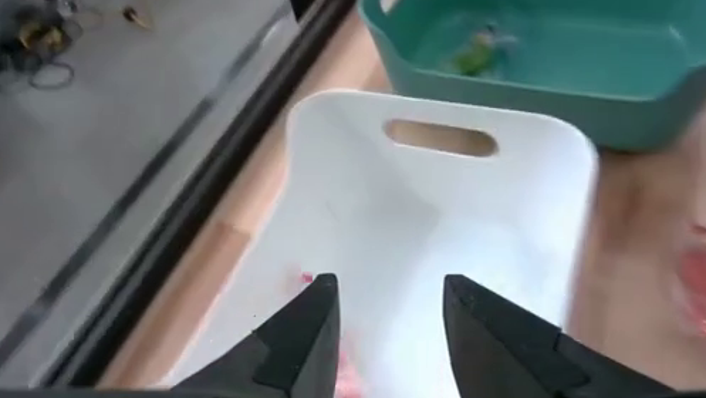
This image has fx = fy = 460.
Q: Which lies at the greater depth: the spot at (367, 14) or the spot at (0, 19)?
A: The spot at (0, 19)
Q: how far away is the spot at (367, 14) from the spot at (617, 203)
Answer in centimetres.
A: 17.9 cm
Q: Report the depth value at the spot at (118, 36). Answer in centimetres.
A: 231.8 cm
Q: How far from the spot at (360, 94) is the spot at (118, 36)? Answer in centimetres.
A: 252.4 cm
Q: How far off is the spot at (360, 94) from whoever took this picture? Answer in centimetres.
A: 22.5 cm
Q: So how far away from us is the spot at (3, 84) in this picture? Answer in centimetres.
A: 229.0 cm
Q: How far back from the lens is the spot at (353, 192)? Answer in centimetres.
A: 26.3 cm
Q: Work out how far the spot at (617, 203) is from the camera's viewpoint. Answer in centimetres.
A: 25.1 cm
